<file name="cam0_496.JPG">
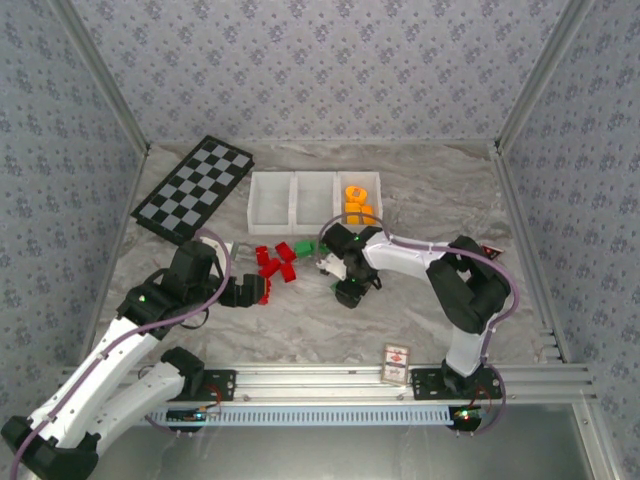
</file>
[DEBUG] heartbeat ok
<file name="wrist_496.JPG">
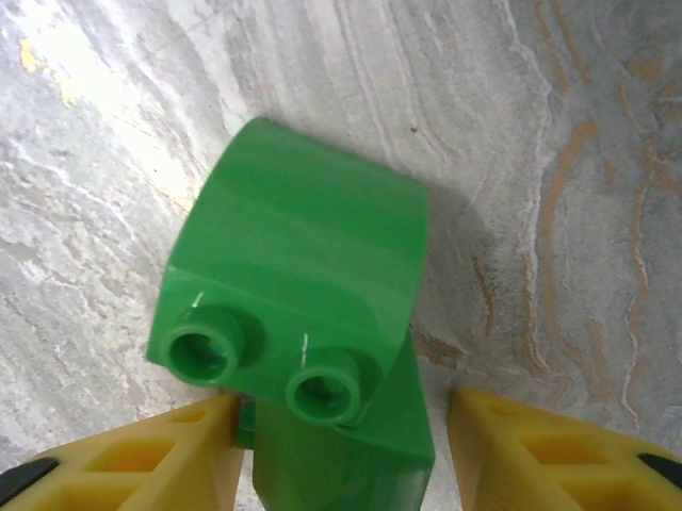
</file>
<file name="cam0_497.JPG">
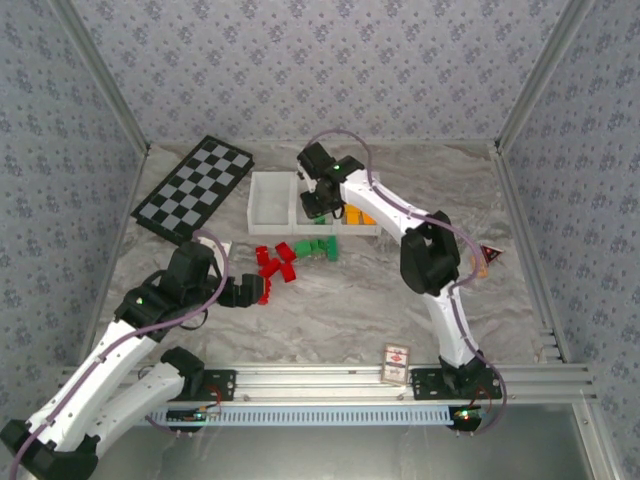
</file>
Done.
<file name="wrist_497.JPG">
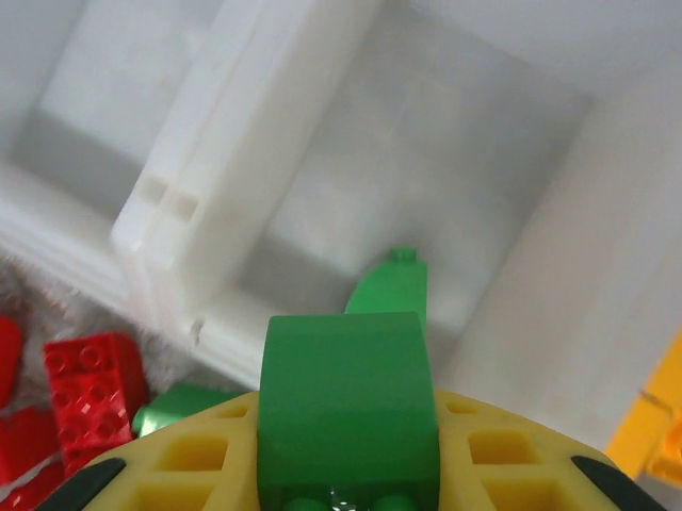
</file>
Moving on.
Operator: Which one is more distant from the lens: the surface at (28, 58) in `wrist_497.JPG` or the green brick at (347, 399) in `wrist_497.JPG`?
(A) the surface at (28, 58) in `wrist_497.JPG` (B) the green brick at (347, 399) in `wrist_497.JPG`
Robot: (A) the surface at (28, 58) in `wrist_497.JPG`
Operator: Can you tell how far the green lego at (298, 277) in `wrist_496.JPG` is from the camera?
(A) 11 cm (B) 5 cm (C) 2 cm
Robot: (B) 5 cm
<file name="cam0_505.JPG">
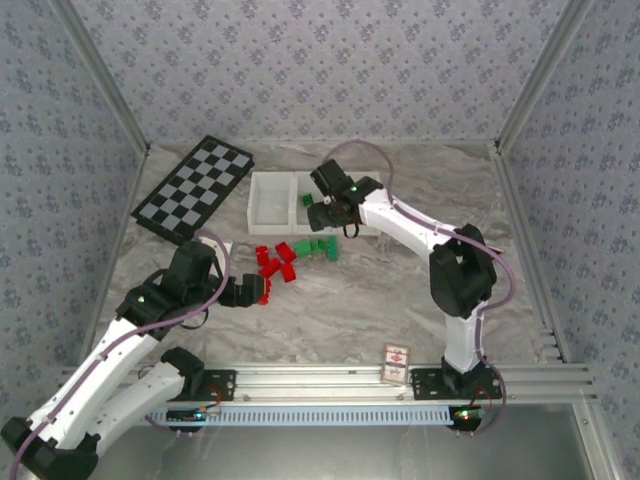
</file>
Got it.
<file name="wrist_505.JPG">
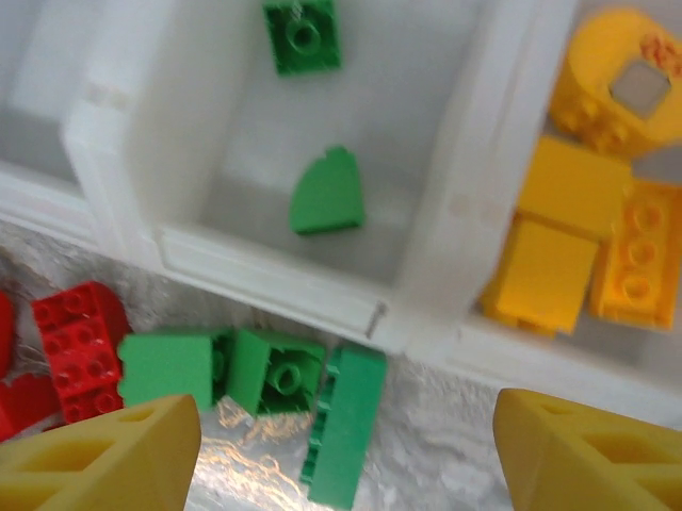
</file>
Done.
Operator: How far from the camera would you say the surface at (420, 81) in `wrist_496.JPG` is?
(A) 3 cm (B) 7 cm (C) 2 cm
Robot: (B) 7 cm
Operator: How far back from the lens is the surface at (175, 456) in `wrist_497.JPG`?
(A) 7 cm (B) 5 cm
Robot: (A) 7 cm
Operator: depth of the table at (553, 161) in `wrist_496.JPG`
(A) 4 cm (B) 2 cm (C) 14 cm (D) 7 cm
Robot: (D) 7 cm
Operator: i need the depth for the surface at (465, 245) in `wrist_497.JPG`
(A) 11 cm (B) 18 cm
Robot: (B) 18 cm
